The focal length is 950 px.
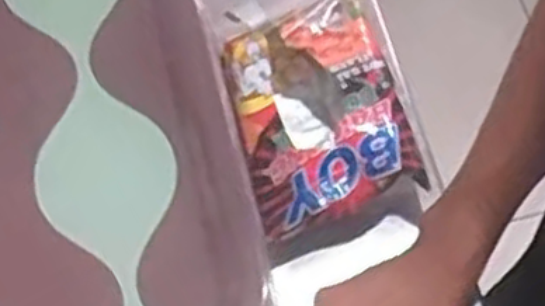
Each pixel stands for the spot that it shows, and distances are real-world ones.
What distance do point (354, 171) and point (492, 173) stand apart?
9.3 centimetres

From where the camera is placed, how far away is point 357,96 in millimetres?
610

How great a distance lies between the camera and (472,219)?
0.55 meters

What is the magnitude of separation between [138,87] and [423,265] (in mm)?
232

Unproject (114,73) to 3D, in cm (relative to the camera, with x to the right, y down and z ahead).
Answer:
(-10.5, -5.3, 64.1)

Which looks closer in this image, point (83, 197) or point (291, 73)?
point (83, 197)

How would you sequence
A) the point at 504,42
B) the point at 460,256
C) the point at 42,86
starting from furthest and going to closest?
the point at 504,42
the point at 42,86
the point at 460,256

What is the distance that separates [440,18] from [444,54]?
71mm

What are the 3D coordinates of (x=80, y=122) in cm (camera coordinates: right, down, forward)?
(-11.9, -1.8, 59.6)

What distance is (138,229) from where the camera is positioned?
22.46 inches

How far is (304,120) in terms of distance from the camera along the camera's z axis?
2.166ft

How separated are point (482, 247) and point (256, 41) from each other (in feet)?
0.68

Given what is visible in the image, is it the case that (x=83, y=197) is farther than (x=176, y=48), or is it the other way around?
(x=176, y=48)

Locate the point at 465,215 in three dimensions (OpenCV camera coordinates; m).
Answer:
(0.114, 0.037, 0.552)

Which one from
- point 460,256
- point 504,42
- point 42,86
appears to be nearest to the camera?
point 460,256

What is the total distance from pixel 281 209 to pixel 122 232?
104 mm

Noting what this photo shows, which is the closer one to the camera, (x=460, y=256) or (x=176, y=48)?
(x=460, y=256)

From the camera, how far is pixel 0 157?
0.59 metres

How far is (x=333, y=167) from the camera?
60.3 cm

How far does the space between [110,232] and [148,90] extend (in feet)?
0.40

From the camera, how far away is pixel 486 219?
0.55 metres

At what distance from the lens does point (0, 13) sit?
64.1 cm

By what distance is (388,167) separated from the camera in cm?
60.0
